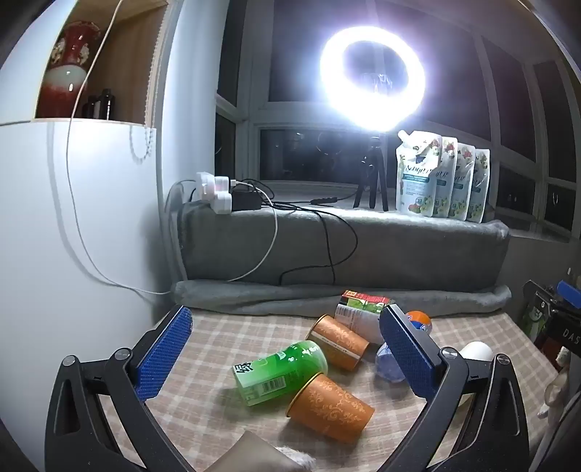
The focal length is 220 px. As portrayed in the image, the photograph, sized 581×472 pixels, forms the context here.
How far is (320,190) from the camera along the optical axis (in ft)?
3.83

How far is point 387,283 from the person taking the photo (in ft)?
1.44

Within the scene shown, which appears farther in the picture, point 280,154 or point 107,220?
point 280,154

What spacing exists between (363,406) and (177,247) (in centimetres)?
45.7

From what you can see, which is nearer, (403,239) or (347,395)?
(347,395)

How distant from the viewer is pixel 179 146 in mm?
488

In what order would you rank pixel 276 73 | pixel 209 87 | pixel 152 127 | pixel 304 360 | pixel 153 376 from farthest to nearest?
pixel 276 73 > pixel 209 87 > pixel 152 127 > pixel 304 360 > pixel 153 376

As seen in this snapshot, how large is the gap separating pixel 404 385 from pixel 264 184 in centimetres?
110.5

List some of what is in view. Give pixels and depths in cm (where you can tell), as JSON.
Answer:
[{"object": "small carton", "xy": [358, 309], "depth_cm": 33.9}, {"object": "power strip", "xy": [222, 192], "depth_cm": 42.3}, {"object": "folded grey blanket", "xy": [341, 247], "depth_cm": 42.3}, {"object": "ring light", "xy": [372, 78]}, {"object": "green can", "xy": [280, 370], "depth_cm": 23.8}]

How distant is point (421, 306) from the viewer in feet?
1.29

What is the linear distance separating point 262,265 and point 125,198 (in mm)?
310

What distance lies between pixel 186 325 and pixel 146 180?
41.8 cm

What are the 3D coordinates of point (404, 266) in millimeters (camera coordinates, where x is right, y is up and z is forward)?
(249, -53, 423)

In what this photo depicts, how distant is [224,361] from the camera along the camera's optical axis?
0.31 m

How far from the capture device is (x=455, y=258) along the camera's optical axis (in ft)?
1.32

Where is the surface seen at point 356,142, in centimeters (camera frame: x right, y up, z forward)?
(37.8, 53.5, 107.9)

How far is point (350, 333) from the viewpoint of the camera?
0.30 meters

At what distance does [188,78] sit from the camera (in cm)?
44.4
